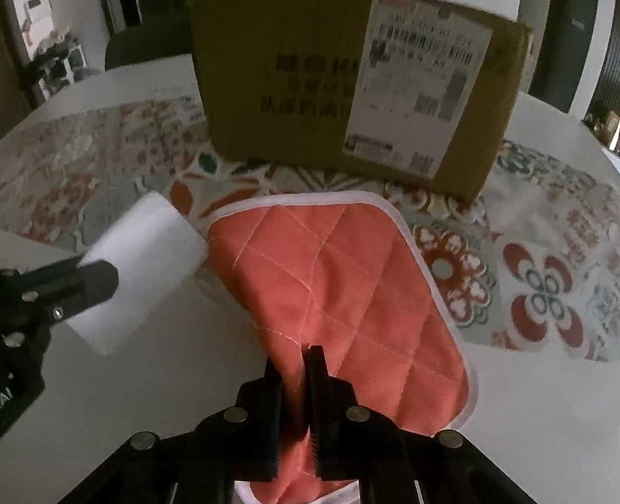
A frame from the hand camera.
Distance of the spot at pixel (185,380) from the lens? 5.6 inches
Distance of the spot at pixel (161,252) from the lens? 5.2 inches
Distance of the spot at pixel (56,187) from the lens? 10.5 inches
